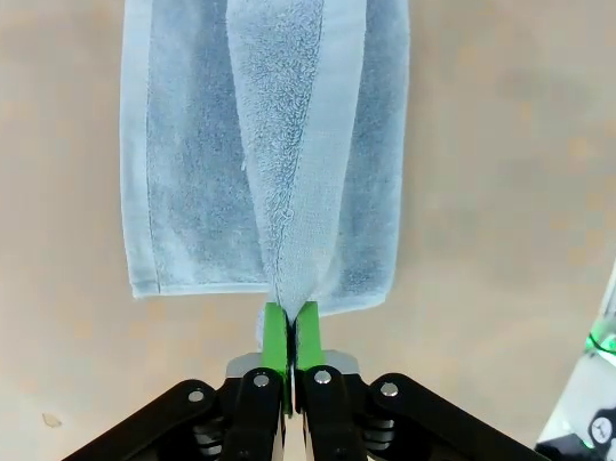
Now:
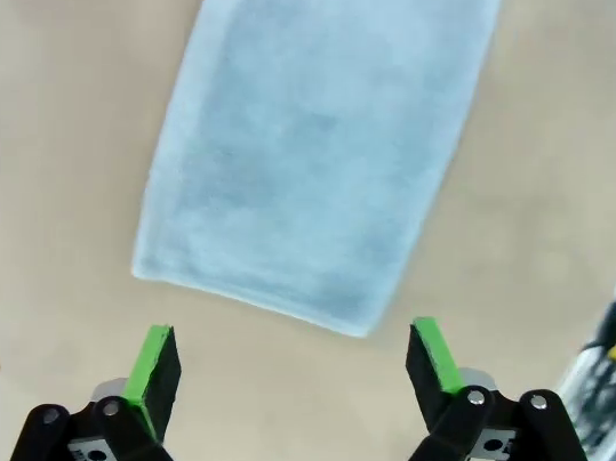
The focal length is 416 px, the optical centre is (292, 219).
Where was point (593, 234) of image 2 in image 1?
[599, 121]
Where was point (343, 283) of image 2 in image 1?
[345, 256]
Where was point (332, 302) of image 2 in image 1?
[341, 278]
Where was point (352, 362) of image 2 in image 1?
[383, 327]
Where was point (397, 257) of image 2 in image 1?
[391, 213]
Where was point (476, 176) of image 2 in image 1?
[448, 103]
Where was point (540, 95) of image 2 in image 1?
out of view
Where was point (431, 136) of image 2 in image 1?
[384, 79]
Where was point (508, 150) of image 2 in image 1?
[474, 64]
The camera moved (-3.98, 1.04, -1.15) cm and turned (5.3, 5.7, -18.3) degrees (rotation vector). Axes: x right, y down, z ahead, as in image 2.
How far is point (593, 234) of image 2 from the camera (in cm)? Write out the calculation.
Match in image 1: (599, 121)
Lens distortion: too large to triangulate
Depth ≈ 29.9 cm
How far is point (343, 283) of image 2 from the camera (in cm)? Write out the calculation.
Match in image 1: (345, 256)
Lens distortion: small
Without the rotation = (345, 256) rotated by (-5.3, -5.7, 18.3) degrees = (284, 303)
Disparity in x = 284 − 343 = -59 px
Pixels from centre = 284 − 292 = -8 px
Depth = (focal length × move right − pixels from centre × move ahead) / disparity = (416 × (-3.98) − (-8) × (-1.15)) / (-59) = (-1655.68 − 9.2) / (-59) = -1664.88 / (-59) = 28.2 cm
